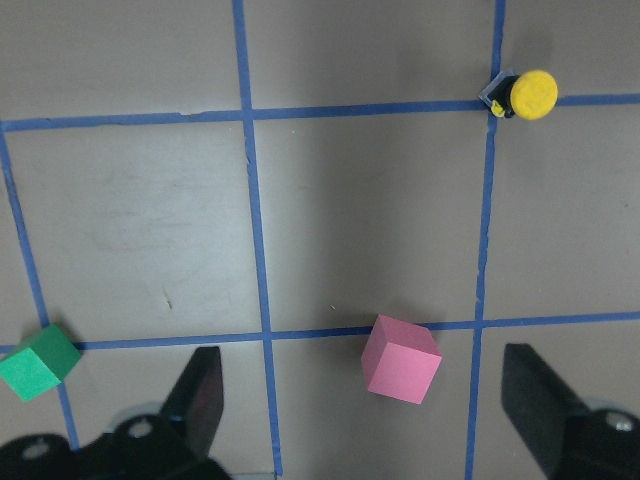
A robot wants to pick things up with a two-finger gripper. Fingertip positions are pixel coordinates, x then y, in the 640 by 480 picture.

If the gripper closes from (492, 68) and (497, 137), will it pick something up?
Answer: No

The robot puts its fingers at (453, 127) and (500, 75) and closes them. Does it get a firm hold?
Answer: No

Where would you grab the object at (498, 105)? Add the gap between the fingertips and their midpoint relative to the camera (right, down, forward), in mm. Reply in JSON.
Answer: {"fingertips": [[519, 62], [521, 132]], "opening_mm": 60, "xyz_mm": [176, -126, 414]}

